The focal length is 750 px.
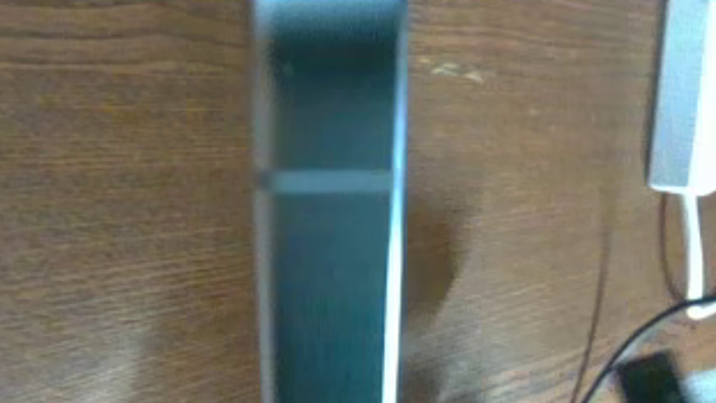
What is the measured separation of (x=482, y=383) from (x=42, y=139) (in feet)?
0.748

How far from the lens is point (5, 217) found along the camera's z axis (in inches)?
7.13

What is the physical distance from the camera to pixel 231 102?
225 millimetres

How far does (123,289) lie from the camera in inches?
8.11

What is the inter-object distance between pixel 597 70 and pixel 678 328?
216 millimetres

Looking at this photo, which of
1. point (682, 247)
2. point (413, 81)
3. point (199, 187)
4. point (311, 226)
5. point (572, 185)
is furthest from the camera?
point (682, 247)

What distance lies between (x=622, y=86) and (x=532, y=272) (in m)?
0.114

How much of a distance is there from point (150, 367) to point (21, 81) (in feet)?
0.285

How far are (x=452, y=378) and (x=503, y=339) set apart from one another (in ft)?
0.126

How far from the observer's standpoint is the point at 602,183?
395 mm

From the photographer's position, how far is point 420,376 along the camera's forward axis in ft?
1.006

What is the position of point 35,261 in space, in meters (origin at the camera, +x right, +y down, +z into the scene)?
(-0.082, 0.015, 0.188)

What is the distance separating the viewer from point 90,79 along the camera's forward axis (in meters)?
0.193

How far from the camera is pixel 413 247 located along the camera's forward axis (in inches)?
11.53

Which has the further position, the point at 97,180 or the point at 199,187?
the point at 199,187

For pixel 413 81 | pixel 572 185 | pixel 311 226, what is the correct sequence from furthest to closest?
pixel 572 185 > pixel 413 81 > pixel 311 226

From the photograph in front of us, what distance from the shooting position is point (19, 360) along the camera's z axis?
18.7 cm

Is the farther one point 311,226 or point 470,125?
point 470,125

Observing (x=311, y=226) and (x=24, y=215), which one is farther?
(x=24, y=215)

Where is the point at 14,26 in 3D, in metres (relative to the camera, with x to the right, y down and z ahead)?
(-0.082, -0.041, 0.179)

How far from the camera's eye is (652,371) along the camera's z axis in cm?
26.1

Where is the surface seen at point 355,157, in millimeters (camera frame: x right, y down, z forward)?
(0, -3, 53)

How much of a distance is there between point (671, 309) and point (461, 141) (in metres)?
0.255
